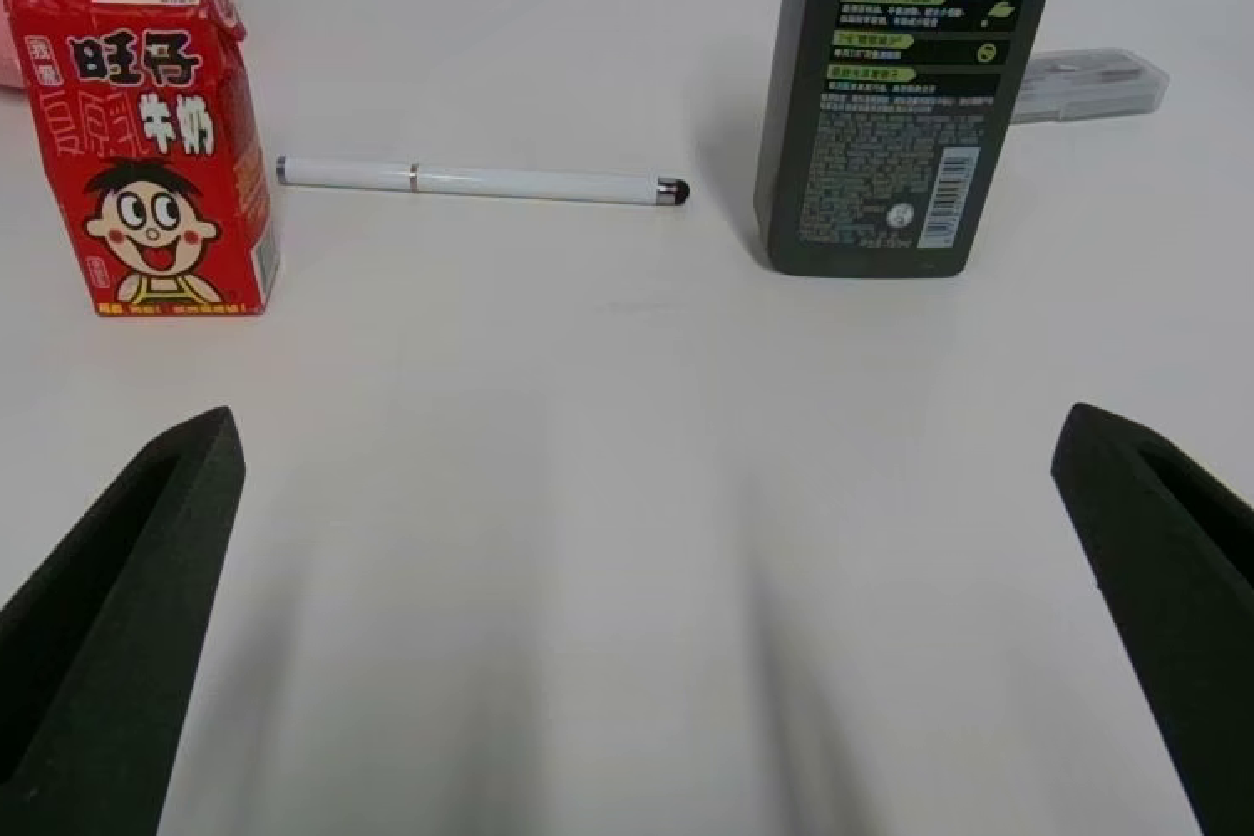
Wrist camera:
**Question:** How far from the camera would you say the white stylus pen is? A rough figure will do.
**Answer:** Roughly 0.37 m.

